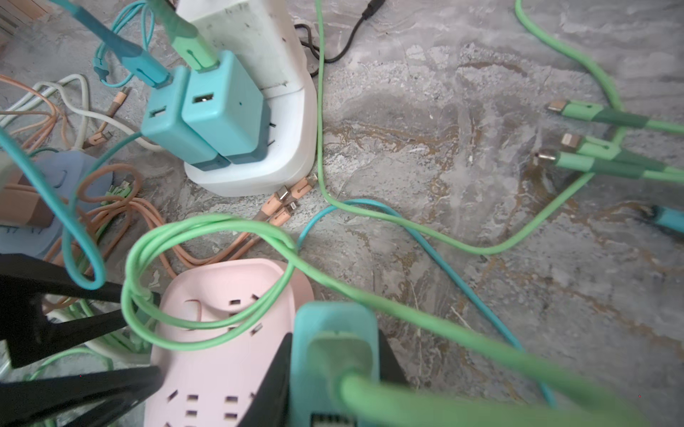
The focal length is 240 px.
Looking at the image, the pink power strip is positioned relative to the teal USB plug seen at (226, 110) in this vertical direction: down.
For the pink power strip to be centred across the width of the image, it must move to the right.
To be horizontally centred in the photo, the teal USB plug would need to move right.
